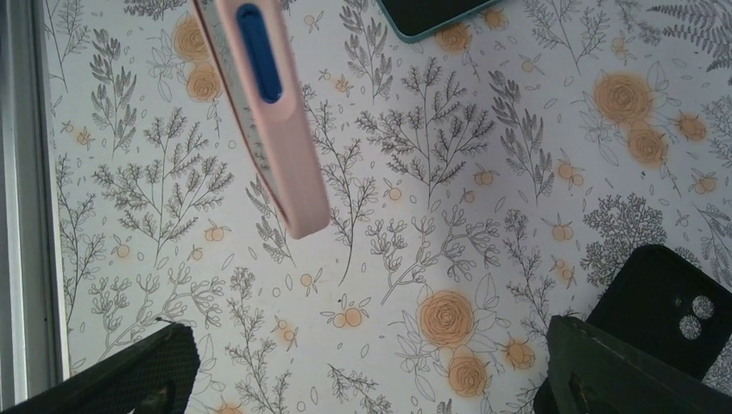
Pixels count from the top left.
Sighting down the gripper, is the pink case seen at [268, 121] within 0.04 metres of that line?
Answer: No
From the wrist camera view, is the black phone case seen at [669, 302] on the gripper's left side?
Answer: No
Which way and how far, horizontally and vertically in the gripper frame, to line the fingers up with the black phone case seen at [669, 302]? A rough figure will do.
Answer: 0.21 metres to the right; 0.10 metres down
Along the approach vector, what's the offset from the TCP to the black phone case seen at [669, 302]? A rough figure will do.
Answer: 0.14 metres
